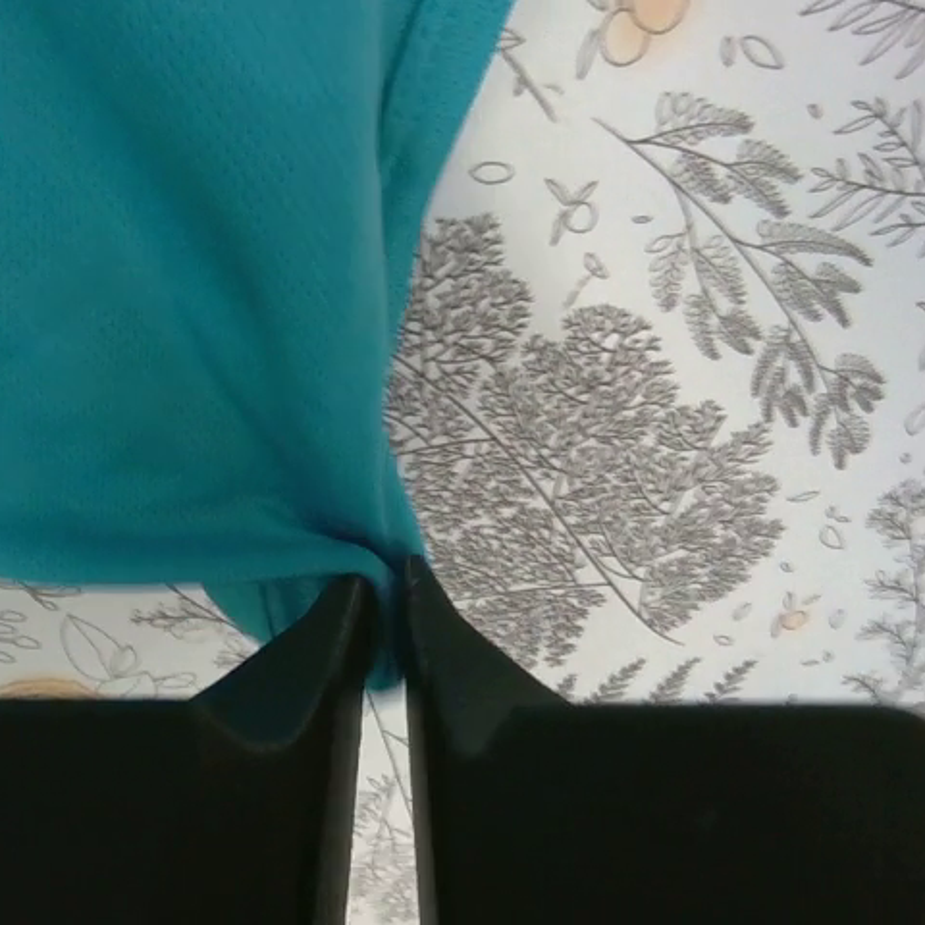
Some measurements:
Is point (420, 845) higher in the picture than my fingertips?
No

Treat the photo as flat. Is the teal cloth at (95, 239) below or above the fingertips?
Above

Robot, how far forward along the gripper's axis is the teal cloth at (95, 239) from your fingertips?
4 cm

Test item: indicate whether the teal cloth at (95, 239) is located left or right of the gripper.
Left

